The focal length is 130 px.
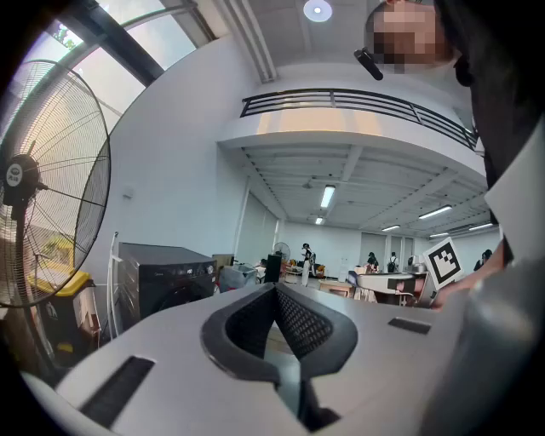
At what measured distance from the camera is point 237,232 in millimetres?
2667

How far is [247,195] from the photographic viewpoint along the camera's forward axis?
288.4 cm

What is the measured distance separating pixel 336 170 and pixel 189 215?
2765 millimetres

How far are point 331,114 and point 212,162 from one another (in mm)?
1815

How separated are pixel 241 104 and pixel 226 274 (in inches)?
131.95

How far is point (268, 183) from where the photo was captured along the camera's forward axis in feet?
11.82

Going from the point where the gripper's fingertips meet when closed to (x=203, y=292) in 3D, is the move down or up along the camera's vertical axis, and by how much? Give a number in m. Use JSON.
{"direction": "down", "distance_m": 0.495}

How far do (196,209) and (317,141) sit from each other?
73.40 inches

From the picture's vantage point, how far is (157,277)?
1.698 ft

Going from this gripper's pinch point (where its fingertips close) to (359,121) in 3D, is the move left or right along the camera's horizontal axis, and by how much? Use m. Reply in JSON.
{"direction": "right", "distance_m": 1.087}

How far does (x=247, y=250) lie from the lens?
3.65 meters

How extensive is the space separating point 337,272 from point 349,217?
275.2cm

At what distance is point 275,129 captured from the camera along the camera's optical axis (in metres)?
1.49

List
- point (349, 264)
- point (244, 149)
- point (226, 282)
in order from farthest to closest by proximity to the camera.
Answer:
1. point (349, 264)
2. point (244, 149)
3. point (226, 282)

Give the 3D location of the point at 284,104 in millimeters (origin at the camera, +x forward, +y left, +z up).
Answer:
(1840, -236, 2098)

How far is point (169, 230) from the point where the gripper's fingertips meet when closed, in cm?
165.4

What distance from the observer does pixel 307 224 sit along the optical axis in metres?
6.47

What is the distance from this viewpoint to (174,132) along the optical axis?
108.9 centimetres

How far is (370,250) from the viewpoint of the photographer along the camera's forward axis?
5787 mm

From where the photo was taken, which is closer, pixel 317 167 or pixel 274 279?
pixel 317 167

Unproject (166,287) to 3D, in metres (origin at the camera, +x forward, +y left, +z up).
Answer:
(0.556, 0.594, -0.379)

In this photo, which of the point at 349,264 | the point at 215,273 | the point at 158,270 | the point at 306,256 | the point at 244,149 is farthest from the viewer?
the point at 349,264

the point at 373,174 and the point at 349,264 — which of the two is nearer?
the point at 373,174

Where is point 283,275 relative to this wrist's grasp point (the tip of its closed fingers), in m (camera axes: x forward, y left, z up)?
(4.622, -0.434, -2.082)

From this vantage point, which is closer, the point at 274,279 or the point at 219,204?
the point at 219,204

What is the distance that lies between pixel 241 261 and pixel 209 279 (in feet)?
8.42

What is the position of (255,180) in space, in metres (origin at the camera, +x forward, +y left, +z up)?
(3.082, 0.392, 0.982)
